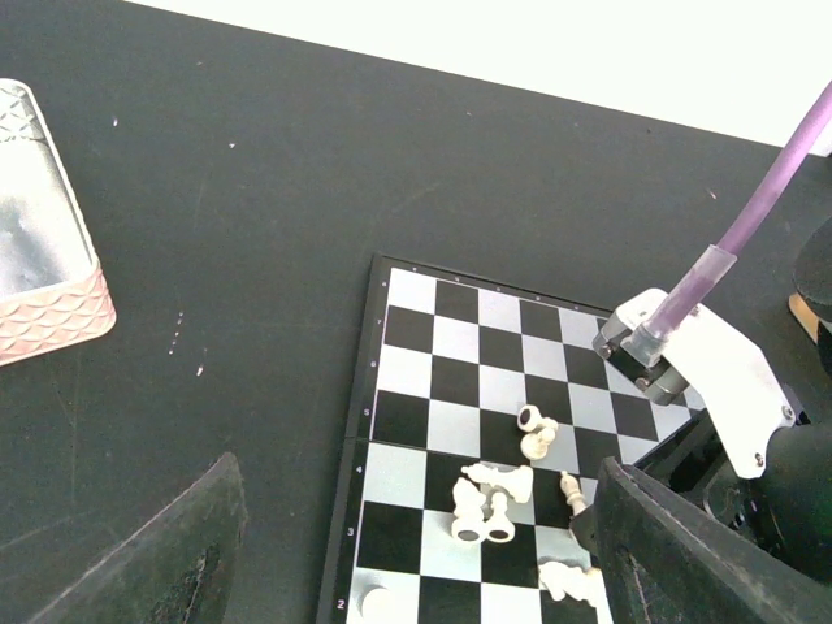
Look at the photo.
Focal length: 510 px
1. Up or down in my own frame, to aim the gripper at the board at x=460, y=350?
down
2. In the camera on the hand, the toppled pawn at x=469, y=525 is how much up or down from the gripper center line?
13.1 centimeters down
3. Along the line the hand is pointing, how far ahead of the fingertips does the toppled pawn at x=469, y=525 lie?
11.0 centimeters
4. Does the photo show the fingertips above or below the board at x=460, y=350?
below
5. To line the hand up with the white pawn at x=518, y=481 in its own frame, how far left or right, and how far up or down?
5.1 centimeters right / 12.7 centimeters down
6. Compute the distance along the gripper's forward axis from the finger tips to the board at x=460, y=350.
21.7 centimeters
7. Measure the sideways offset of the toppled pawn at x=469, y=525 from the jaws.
2.3 centimeters right
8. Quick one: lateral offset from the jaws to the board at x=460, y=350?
2.4 centimeters right
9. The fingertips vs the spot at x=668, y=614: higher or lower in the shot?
higher
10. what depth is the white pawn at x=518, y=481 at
27.3 centimeters
